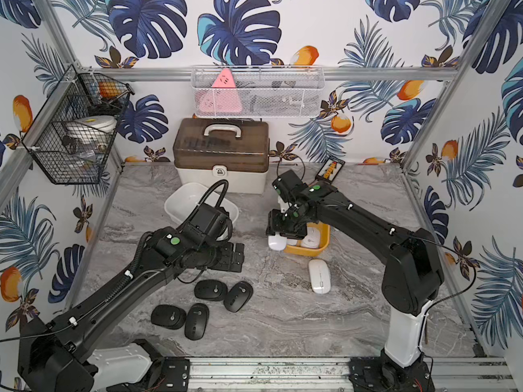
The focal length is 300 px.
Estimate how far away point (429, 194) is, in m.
1.13
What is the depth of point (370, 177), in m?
1.21
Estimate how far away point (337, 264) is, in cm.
95.9
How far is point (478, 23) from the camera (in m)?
0.84
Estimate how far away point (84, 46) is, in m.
0.89
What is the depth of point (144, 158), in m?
1.26
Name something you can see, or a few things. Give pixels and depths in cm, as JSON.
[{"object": "pink triangle card", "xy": [222, 98], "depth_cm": 88.5}, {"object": "black wire basket", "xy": [71, 142], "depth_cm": 95.7}, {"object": "aluminium front rail", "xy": [210, 376], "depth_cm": 77.2}]
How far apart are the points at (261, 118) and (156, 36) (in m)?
0.43
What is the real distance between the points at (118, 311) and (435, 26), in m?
1.06
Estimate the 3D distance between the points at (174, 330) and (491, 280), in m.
0.89
